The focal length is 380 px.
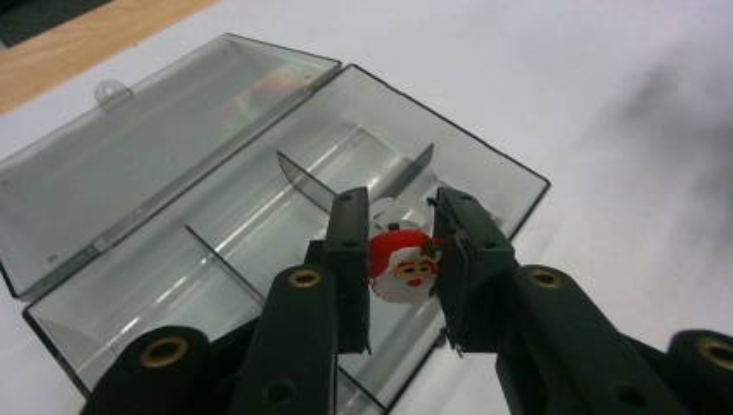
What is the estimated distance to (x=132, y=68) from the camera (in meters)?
0.263

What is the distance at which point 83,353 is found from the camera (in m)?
0.147

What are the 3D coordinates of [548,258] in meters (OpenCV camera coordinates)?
(0.098, 0.027, 0.201)

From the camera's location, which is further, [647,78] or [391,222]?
[647,78]

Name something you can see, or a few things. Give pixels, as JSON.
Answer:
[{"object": "clear smoky plastic box", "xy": [484, 140]}]

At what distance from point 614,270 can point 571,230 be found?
29 mm

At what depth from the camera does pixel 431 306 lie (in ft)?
0.606

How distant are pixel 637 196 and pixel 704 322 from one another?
2.93 inches

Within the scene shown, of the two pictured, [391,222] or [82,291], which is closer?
[391,222]

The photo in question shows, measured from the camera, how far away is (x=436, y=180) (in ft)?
0.720

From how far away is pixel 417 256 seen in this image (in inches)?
3.11

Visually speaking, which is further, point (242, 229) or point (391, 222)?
point (242, 229)

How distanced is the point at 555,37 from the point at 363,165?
201mm

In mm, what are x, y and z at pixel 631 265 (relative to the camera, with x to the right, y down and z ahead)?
(143, 31, 201)

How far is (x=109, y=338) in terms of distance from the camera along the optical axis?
171 mm

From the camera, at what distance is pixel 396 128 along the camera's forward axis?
0.727 ft

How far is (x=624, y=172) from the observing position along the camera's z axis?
0.763 feet

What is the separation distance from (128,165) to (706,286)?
0.328 metres
